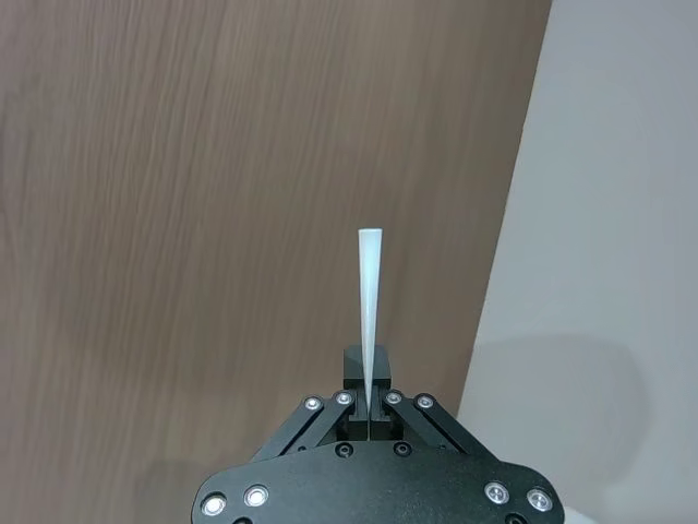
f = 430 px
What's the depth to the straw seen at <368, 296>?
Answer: 0.156 m, roughly.
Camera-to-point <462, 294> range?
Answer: Depth: 0.678 m.
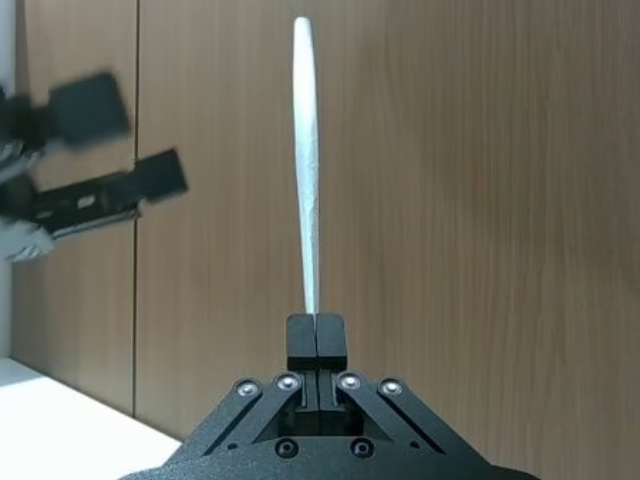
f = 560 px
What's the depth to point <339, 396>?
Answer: 0.150 m, roughly.
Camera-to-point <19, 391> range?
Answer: Depth: 0.675 m.
